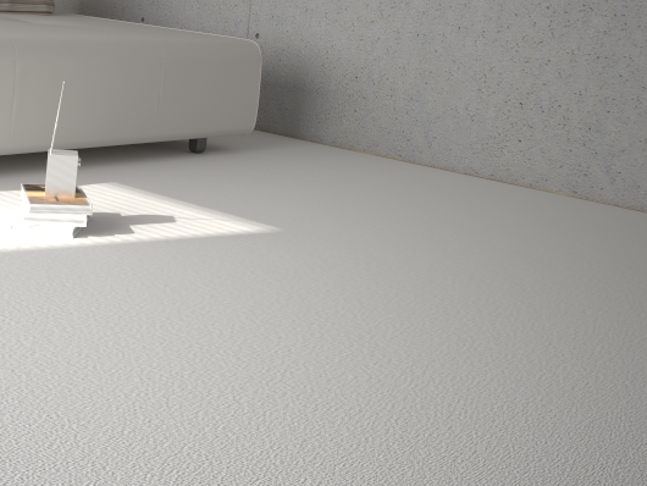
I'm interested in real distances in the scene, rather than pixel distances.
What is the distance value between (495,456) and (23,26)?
2983 mm

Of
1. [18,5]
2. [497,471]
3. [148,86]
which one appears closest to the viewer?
[497,471]

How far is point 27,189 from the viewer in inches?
129

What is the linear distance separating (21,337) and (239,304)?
0.61 m

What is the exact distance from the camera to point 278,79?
5.64 metres

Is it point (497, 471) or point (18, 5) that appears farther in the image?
point (18, 5)

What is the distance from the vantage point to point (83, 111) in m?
4.06

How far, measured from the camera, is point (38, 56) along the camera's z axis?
381 cm

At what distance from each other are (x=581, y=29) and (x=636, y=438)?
2825 millimetres

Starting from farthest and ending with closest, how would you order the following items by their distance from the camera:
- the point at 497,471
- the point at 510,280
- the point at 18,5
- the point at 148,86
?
the point at 18,5, the point at 148,86, the point at 510,280, the point at 497,471

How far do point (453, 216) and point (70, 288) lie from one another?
1.82 metres

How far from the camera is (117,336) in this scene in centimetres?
241

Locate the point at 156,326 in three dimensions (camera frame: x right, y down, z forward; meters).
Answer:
(-0.38, 0.19, 2.50)

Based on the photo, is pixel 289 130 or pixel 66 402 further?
pixel 289 130

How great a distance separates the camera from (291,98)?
18.4 feet

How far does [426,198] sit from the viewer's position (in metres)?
4.40

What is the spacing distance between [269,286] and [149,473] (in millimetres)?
1157

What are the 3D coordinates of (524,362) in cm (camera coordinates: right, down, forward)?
(45, 26, 259)

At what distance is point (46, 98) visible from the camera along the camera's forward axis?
389cm

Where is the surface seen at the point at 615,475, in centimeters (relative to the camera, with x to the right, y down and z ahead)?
(51, 40, 206)

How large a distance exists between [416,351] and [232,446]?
2.40ft

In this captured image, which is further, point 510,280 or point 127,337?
point 510,280

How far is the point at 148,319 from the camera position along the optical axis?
2.54 metres
